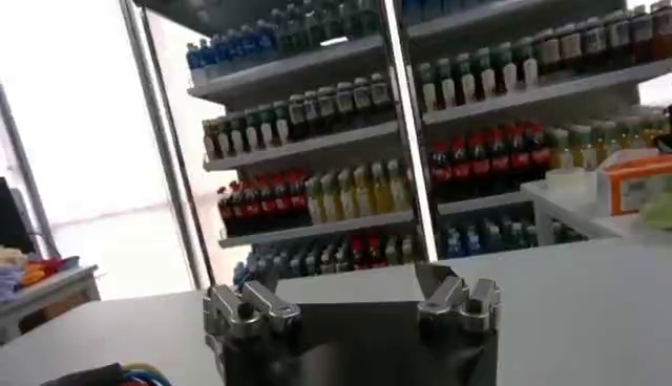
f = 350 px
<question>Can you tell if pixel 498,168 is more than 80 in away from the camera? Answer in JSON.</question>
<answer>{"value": false}</answer>
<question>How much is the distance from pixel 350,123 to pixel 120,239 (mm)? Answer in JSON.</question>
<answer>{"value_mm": 2083}</answer>
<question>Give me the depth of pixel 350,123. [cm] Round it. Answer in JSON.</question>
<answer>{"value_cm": 147}</answer>
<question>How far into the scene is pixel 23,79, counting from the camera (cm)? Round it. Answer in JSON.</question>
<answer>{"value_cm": 246}</answer>
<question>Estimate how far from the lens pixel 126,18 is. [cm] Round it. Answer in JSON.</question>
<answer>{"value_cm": 215}</answer>
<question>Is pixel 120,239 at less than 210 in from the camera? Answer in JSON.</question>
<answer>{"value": true}</answer>
